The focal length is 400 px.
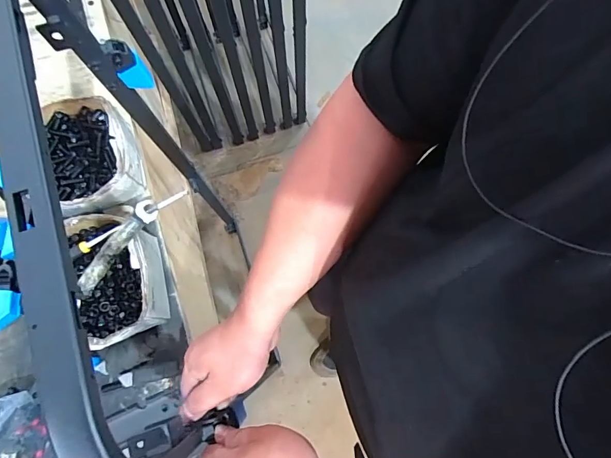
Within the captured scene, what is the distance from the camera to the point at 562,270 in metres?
0.192

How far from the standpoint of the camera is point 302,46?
1.094m

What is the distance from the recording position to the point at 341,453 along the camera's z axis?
1.210 m

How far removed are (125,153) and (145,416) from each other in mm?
352

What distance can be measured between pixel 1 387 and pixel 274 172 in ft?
3.404

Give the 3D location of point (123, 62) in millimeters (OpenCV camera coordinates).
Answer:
(-243, -222, 531)

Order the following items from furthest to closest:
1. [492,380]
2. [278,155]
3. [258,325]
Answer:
1. [278,155]
2. [258,325]
3. [492,380]

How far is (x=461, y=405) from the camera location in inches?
9.75

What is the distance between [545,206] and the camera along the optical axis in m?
0.182

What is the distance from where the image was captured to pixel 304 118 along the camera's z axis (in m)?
1.496

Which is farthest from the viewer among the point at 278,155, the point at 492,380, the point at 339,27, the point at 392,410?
the point at 339,27

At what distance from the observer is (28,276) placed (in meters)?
0.256

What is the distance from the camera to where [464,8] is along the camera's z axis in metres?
0.255

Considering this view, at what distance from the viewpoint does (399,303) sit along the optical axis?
282mm

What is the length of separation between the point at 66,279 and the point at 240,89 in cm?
121.6

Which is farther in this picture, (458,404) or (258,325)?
(258,325)

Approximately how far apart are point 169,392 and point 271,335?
0.736 feet

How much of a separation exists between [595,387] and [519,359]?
50mm

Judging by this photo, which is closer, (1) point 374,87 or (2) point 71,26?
(1) point 374,87

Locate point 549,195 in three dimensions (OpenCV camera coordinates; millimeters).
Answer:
(105, -15, 180)

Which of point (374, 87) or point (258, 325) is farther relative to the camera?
point (258, 325)

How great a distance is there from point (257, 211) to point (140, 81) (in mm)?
796

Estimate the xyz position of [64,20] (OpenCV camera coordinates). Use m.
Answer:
(-0.273, -0.236, 0.447)
